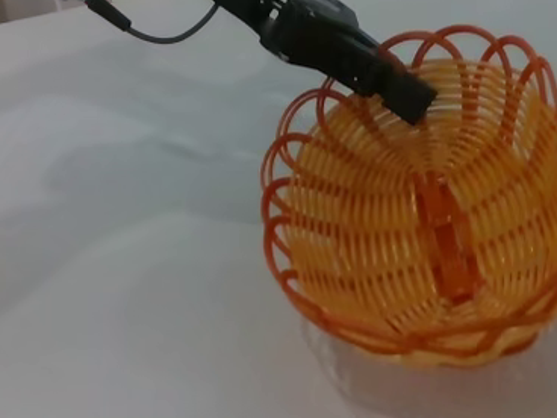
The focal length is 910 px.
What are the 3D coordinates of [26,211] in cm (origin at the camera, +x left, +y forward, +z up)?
(13.7, 50.1, -0.1)

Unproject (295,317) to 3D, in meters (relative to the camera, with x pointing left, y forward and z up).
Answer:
(-0.008, 0.398, -0.047)

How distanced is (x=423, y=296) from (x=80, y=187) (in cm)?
22.9

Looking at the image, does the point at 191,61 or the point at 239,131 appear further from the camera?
the point at 191,61

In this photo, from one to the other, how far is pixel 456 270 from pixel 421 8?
37.2 cm

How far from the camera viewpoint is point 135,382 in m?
0.375

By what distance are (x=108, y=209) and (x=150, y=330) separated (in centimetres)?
11.1

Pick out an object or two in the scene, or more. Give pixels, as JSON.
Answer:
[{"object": "basket", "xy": [448, 218]}]

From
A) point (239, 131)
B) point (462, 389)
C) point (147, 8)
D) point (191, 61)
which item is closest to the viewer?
point (462, 389)

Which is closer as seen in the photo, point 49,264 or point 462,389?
point 462,389

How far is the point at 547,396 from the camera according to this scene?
1.122ft

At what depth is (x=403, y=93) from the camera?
376 millimetres

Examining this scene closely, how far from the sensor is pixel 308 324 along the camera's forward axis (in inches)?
15.43

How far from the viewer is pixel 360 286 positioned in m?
0.372

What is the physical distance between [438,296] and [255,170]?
0.561 ft

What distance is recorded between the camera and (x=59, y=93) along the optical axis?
63.2 cm

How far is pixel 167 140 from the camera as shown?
0.554 meters

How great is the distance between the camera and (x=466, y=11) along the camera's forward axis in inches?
26.77
